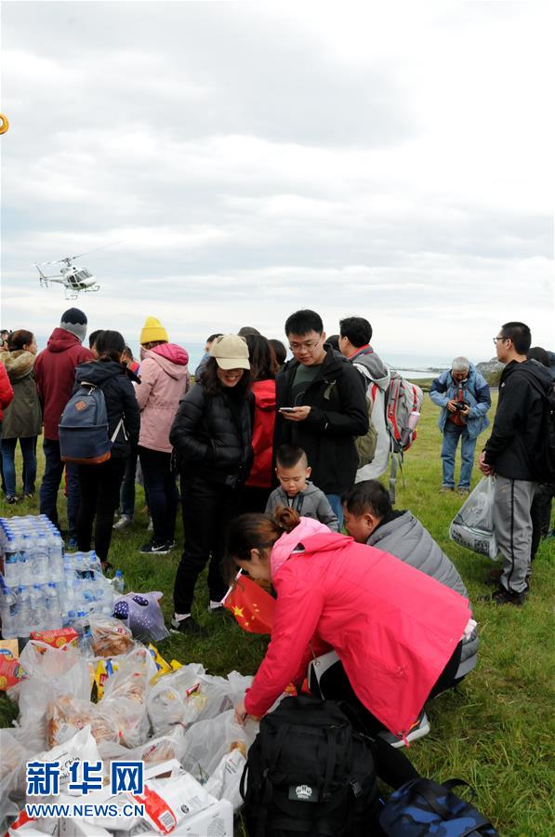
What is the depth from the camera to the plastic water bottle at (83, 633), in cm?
393.4
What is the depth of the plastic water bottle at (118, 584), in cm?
479.7
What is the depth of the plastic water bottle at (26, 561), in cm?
407.4
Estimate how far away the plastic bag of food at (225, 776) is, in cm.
275.0
